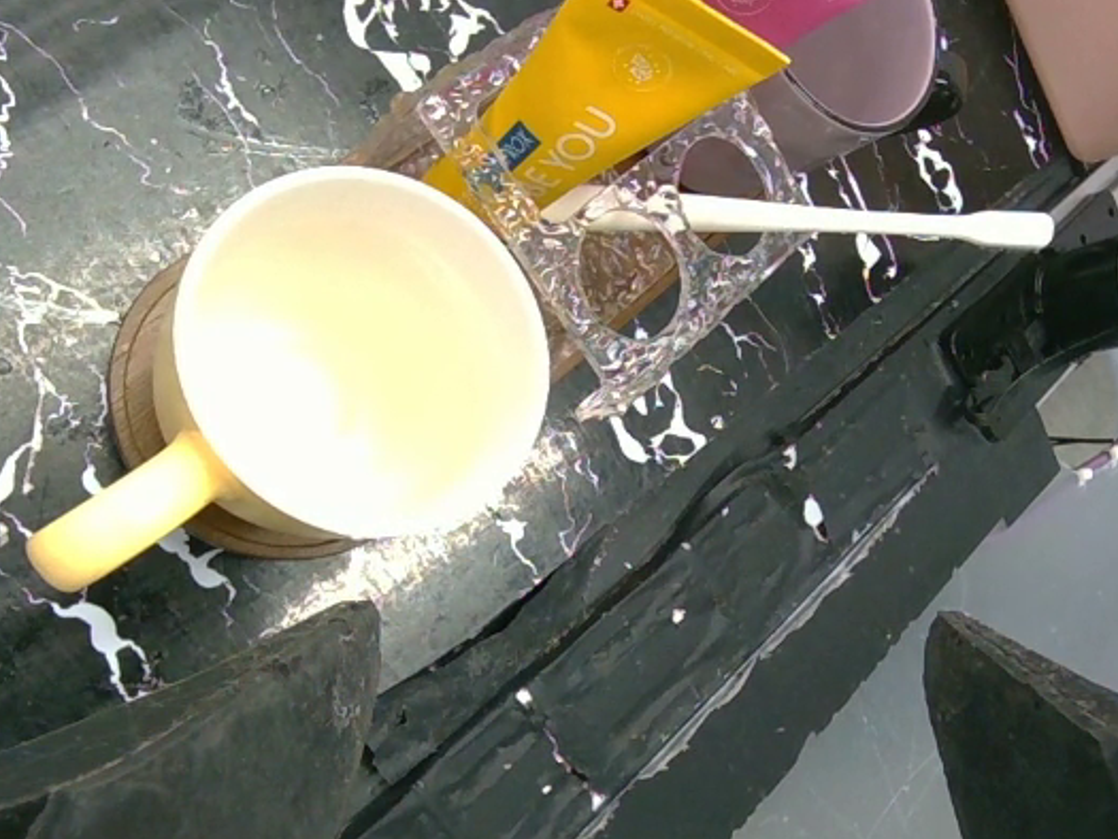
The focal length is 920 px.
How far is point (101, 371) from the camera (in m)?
0.28
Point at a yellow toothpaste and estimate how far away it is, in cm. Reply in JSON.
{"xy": [637, 60], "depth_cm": 20.3}
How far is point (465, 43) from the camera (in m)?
0.35
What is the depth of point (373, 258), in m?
0.21
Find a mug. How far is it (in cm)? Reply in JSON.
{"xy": [350, 363], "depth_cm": 20.6}
